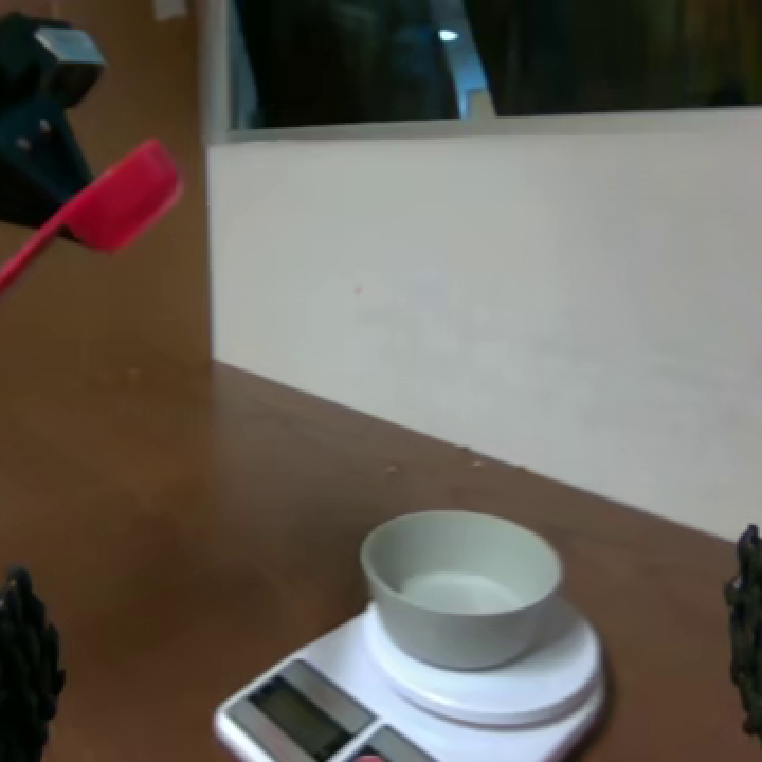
As far as I can tell, the red scoop is 32.8 cm from the camera.
The arm brings its fingertips to the white scale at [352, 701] by translating the gripper 1.3 cm to the left, 25.2 cm down and 20.1 cm forward.
To reach the red scoop, the hand has to go left.
In the tool frame, the up-or-down offset from the tool line to the red scoop is 0.8 cm up.
